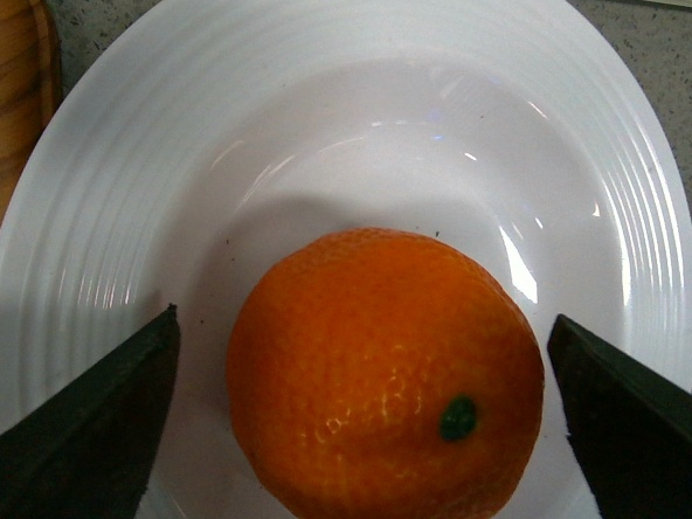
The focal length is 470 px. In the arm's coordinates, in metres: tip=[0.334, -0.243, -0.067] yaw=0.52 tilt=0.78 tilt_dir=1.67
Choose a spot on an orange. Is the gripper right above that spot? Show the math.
Orange: at (382, 373)
Going straight down, the gripper lands at: (364, 330)
Offset right in the picture ~ -0.004 m
Offset up in the picture ~ -0.008 m
Picture right, in the arm's axes = (cos(yaw), sin(yaw)) = (cos(0.52), sin(0.52)) = (0.868, 0.497)
Picture up, in the arm's axes = (-sin(yaw), cos(yaw)) = (-0.497, 0.868)
Move = offset right * picture right + offset up * picture up = -0.004 * (0.868, 0.497) + (-0.008) * (-0.497, 0.868) = (0.001, -0.009) m
Target = tip + move = (0.334, -0.243) + (0.001, -0.009) = (0.335, -0.252) m
Distance to move = sqrt(0.001**2 + (-0.009)**2) = 0.009 m
Lined up (within 0.02 m)? 0.009 < 0.02, so yes
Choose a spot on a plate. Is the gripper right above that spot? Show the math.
Plate: at (95, 191)
Going straight down, the gripper lands at: (364, 330)
Offset right in the picture ~ -0.057 m
Offset up in the picture ~ 0.028 m
Picture right, in the arm's axes = (cos(yaw), sin(yaw)) = (cos(0.52), sin(0.52)) = (0.868, 0.497)
Picture up, in the arm's axes = (-sin(yaw), cos(yaw)) = (-0.497, 0.868)
Move = offset right * picture right + offset up * picture up = -0.057 * (0.868, 0.497) + 0.028 * (-0.497, 0.868) = (-0.063, -0.004) m
Target = tip + move = (0.334, -0.243) + (-0.063, -0.004) = (0.271, -0.247) m
Distance to move = sqrt((-0.063)**2 + (-0.004)**2) = 0.063 m
Lined up (within 0.02 m)? 0.063 >= 0.02, so no
